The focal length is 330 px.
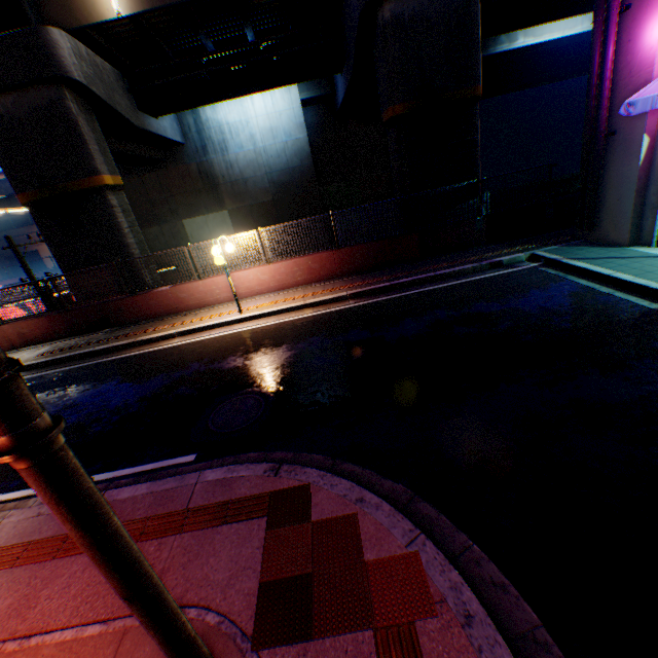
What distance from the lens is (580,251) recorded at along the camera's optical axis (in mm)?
9250

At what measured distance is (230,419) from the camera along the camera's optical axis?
19.1 ft

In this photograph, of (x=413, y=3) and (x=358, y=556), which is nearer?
(x=358, y=556)

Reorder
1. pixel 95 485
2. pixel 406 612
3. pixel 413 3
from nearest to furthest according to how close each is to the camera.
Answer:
pixel 95 485 → pixel 406 612 → pixel 413 3

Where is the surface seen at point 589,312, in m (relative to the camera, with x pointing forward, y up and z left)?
(6.59, 0.34, -5.22)

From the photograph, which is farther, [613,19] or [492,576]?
[613,19]

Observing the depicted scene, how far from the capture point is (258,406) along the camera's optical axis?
6023mm

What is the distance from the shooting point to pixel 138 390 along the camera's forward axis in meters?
7.66

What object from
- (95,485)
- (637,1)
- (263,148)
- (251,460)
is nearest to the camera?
(95,485)

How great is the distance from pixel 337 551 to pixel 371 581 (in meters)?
0.41

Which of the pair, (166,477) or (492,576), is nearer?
(492,576)

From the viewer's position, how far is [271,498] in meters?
3.87

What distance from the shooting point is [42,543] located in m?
3.98

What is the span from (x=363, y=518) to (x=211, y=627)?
160 cm

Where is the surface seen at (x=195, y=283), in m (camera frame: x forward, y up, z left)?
(11.73, 1.63, 4.75)

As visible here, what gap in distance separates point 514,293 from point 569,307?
1.37 m

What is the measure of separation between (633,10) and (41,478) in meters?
12.7

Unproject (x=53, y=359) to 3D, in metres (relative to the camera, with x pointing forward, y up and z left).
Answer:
(10.45, -0.96, 8.73)

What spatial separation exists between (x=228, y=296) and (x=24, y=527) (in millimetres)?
8605

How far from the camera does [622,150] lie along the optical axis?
8281mm

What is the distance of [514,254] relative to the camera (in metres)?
10.2

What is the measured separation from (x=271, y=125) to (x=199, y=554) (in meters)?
21.7

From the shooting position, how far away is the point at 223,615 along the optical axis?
287cm
